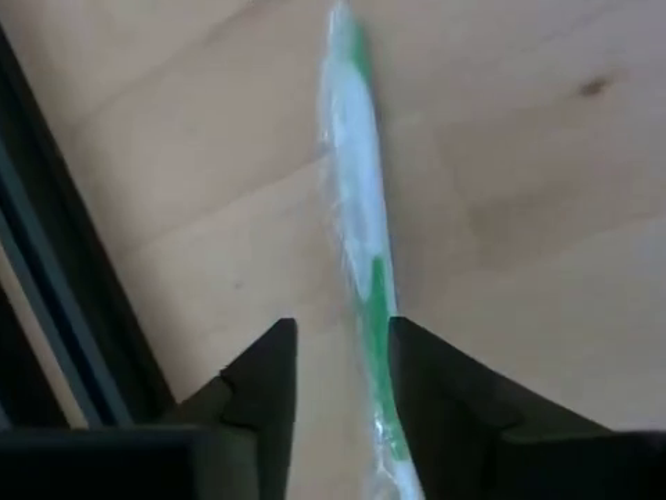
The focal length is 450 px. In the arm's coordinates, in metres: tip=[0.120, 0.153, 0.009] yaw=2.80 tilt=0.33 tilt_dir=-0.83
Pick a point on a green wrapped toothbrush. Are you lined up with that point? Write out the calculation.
Green wrapped toothbrush: at (357, 236)
Spot straight below the gripper: (354, 306)
Gap right in the image ~ 0.001 m
Gap up in the image ~ 0.021 m
Image right, in the arm's axes = (cos(yaw), sin(yaw)) = (cos(2.80), sin(2.80)) = (-0.942, 0.335)
Image up, in the arm's axes = (-sin(yaw), cos(yaw)) = (-0.335, -0.942)
Move = gap right * image right + gap up * image up = 0.001 * (-0.942, 0.335) + 0.021 * (-0.335, -0.942) = (-0.008, -0.019) m
Goal = tip + move = (0.120, 0.153) + (-0.008, -0.019) = (0.112, 0.134) m
Length of the move = sqrt((-0.008)**2 + (-0.019)**2) = 0.021 m
Lined up (within 0.02 m)? 0.021 >= 0.02, so no
